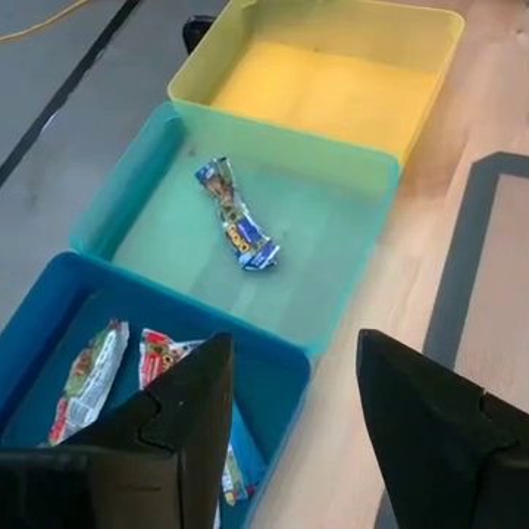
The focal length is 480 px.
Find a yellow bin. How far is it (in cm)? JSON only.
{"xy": [324, 66], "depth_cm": 55.4}
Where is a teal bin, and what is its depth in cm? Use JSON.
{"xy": [316, 182], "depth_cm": 47.8}
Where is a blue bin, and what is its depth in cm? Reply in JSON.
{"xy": [84, 293], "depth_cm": 46.8}
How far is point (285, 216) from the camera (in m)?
0.47
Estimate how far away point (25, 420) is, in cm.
42.9
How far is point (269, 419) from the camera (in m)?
0.39
